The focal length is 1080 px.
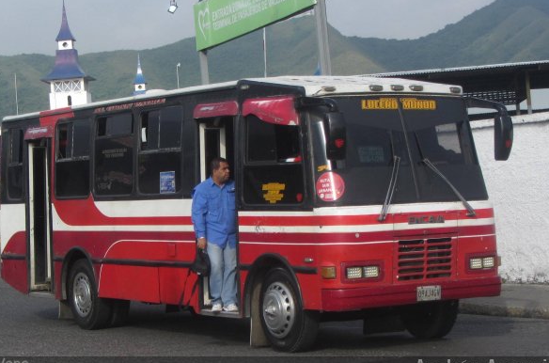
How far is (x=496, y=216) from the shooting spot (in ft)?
55.6

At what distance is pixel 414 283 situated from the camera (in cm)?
1041

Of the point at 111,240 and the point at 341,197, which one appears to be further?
the point at 111,240

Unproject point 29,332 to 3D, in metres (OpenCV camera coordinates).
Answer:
(-3.02, 1.86, 13.35)

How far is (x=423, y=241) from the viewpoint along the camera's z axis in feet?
34.6

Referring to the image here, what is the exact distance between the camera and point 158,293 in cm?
1257

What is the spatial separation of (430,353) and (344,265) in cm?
123

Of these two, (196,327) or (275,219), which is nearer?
(275,219)

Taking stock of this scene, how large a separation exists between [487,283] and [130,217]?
4500mm

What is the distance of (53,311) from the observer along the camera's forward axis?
16.3m

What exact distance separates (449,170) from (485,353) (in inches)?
75.1

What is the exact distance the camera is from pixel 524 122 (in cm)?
1609

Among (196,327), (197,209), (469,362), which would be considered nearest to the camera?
(469,362)

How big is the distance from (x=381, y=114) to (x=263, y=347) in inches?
106

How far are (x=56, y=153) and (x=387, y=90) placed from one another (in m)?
5.68

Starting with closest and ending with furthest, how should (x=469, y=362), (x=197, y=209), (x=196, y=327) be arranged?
1. (x=469, y=362)
2. (x=197, y=209)
3. (x=196, y=327)

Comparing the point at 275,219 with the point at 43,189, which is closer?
the point at 275,219

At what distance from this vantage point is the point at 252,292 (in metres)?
11.1

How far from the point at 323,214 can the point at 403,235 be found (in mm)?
828

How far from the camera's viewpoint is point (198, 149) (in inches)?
474

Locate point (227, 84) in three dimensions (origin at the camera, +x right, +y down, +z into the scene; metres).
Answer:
(-0.50, -1.04, 11.58)

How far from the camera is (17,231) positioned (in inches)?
602

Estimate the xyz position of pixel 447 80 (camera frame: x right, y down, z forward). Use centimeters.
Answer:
(501, -294, 3153)
